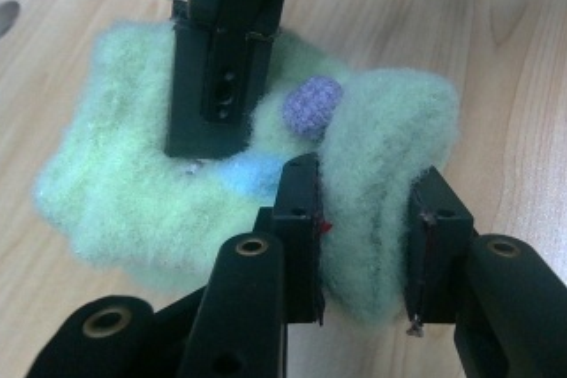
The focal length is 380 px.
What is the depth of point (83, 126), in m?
0.106
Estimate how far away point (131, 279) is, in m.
0.178
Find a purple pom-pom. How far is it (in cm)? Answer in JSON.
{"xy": [313, 99], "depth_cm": 9.5}
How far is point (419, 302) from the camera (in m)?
0.079
